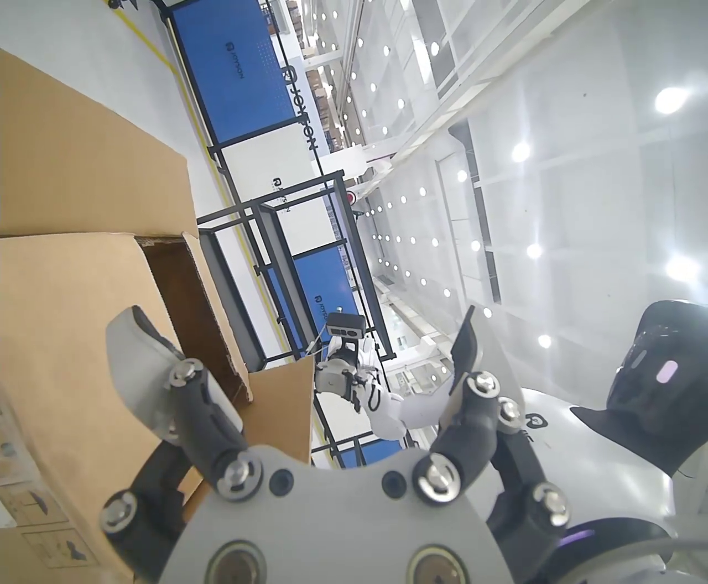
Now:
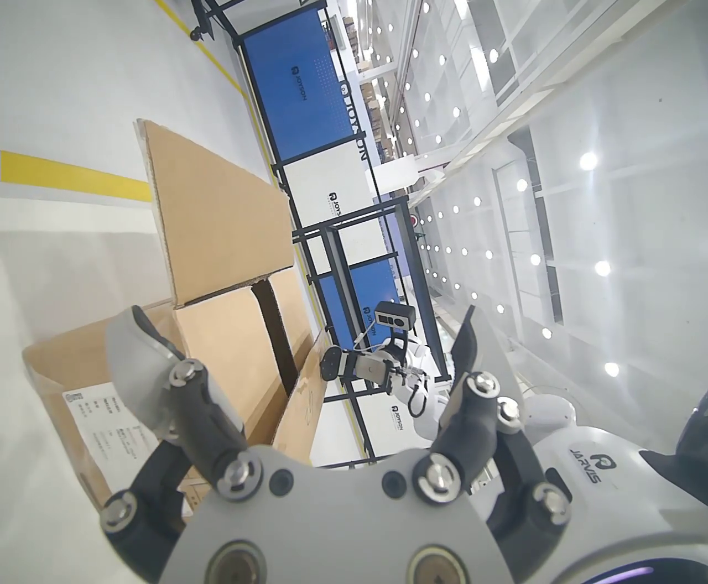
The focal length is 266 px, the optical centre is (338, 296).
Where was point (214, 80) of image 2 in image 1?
[139, 52]
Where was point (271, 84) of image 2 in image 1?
[206, 61]
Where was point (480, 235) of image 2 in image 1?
[426, 225]
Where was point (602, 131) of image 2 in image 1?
[532, 124]
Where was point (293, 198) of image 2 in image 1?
[234, 183]
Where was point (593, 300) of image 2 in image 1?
[526, 281]
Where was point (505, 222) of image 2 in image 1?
[448, 211]
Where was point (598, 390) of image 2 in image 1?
[534, 362]
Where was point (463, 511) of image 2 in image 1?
on the gripper
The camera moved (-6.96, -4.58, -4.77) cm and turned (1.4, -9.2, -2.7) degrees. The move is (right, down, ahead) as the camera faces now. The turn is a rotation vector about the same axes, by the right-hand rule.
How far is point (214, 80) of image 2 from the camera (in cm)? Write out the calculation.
Match in image 1: (139, 52)
Lens distortion: too large to triangulate
Depth by eye ≈ 216.4 cm
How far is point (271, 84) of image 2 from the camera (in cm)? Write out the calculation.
Match in image 1: (206, 61)
Lens distortion: too large to triangulate
Depth by eye ≈ 294.7 cm
